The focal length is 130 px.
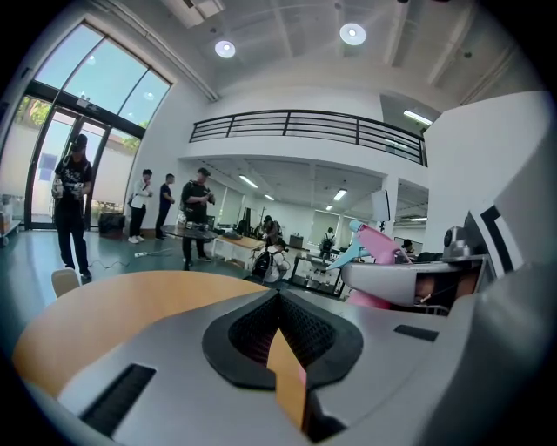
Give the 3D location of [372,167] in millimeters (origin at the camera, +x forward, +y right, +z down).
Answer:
(1850, 1622, -985)

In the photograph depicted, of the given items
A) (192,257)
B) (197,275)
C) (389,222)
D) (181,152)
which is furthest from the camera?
(181,152)

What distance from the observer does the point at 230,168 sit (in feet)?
13.544

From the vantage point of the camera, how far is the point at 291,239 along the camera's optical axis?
6.262 meters

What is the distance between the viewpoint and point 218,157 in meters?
2.810

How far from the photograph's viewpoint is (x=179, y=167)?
10.620 feet

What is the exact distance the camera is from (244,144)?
2.478 m

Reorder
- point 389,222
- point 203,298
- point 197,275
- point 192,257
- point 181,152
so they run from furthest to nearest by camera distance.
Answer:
1. point 181,152
2. point 192,257
3. point 389,222
4. point 197,275
5. point 203,298

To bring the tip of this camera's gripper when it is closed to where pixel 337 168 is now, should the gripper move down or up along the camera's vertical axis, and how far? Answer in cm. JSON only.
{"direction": "up", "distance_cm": 129.8}

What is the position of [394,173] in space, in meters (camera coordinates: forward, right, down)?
(1.747, 2.026, -0.896)

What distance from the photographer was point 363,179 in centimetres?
271.0

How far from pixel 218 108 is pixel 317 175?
367.4 cm

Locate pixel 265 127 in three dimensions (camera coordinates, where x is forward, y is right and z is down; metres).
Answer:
(2.567, -0.286, -2.214)

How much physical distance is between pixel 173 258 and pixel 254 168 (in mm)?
3163

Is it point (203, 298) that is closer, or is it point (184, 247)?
point (203, 298)

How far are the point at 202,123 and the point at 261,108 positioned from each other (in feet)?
6.163

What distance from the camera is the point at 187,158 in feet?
10.026

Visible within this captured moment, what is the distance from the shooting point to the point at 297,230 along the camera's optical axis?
6.206 metres

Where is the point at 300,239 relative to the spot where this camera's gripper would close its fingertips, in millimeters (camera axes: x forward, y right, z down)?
(6048, 1084, 601)

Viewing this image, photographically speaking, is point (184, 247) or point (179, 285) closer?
point (179, 285)

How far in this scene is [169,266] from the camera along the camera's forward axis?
1.826 meters

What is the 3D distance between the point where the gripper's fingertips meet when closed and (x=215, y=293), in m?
0.534

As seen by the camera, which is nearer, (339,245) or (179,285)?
(179,285)

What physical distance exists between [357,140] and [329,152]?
0.731 m

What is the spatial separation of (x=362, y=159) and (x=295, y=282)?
249.9cm

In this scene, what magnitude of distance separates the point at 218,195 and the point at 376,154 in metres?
5.564

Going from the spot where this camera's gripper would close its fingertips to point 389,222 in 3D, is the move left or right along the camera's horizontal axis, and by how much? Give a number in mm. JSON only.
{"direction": "right", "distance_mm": 1842}
